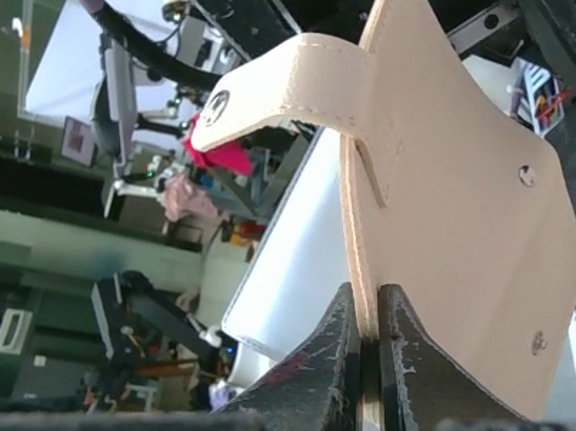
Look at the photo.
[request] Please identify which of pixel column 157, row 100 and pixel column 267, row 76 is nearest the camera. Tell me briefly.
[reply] Pixel column 267, row 76, it seems.
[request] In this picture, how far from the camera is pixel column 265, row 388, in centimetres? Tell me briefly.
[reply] Roughly 9 cm.
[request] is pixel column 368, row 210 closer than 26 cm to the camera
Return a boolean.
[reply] True
